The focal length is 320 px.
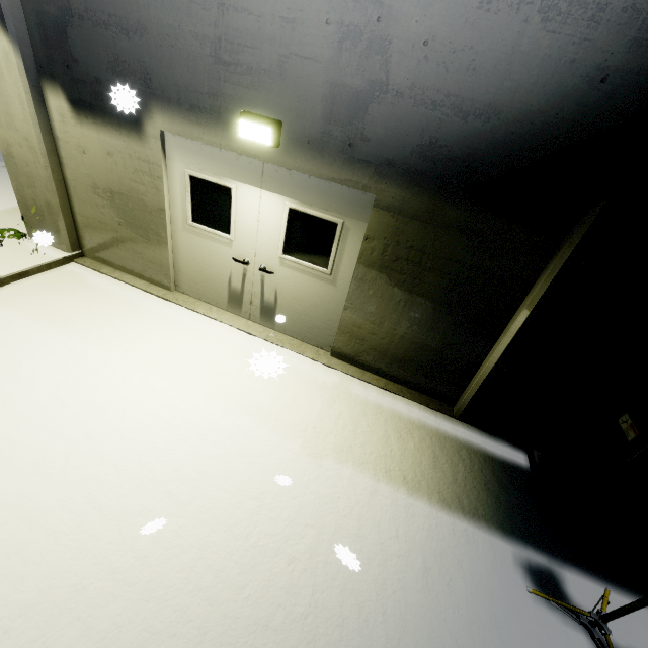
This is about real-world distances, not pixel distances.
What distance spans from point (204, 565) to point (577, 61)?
5216 mm

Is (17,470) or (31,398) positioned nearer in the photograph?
(17,470)

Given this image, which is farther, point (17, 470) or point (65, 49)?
point (65, 49)

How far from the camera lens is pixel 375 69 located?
317 cm

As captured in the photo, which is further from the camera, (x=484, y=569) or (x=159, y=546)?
(x=484, y=569)

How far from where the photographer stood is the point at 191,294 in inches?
222

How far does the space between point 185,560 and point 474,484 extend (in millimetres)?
3151

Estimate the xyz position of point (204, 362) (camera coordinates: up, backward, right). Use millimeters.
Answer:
(-544, -4520, -1674)

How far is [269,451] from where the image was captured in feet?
12.0

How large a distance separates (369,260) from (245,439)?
2.63 m

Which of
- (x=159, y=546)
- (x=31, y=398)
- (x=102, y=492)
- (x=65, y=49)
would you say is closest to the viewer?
(x=159, y=546)

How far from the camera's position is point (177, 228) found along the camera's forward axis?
5051mm

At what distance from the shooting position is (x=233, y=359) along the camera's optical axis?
4688mm

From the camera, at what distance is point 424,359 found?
15.0 feet

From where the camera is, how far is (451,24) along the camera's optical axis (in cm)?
284

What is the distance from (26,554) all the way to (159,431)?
1.30 metres

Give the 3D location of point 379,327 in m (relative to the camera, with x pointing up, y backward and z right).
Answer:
(-0.05, -4.58, 0.78)

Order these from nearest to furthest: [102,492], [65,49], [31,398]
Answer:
[102,492] < [31,398] < [65,49]

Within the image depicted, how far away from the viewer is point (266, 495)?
325cm

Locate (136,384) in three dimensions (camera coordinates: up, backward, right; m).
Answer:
(-0.75, -4.01, -2.32)

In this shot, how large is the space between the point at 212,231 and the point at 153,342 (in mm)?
1833

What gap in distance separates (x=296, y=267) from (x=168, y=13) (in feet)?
10.2

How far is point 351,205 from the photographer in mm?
3963
